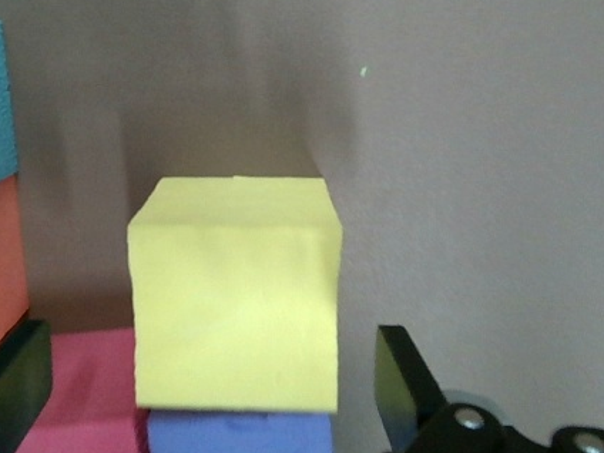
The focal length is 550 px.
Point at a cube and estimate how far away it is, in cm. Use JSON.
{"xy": [234, 258], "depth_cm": 15.8}
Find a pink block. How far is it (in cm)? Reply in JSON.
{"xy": [89, 436], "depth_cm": 17.4}
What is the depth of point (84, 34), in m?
0.207
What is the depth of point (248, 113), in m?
0.212
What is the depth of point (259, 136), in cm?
21.4
